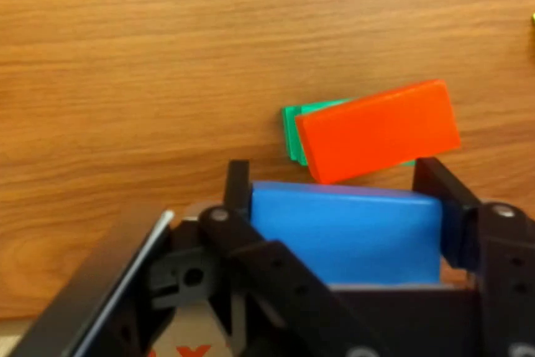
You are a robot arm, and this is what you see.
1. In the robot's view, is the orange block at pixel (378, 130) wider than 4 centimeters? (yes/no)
no
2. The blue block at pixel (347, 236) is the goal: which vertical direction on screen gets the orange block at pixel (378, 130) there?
down
